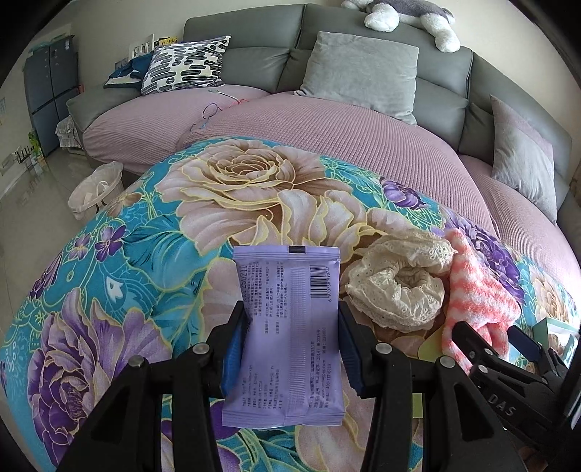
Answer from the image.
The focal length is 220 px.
Operator: Looking at this photo, what's the depth of the floral teal blanket @ (x=145, y=254) in cm? Round it.
Robot: 18
Operator: Depth reading at the point at (x=447, y=288) in cm? Round it.
Robot: 17
Operator: does the point at (x=428, y=186) exceed 20 cm in distance from the camera
Reply YES or NO.
Robot: YES
Operator: Tell me the distance from the camera to the flat lilac plastic wipes packet @ (x=287, y=334). (in cm) Round it.
Robot: 10
Operator: How far is the point at (x=287, y=211) from me, looking through this camera in cm? Round it.
Robot: 23
Operator: distance from camera to the point at (x=464, y=228) in cm? Round it.
Robot: 26
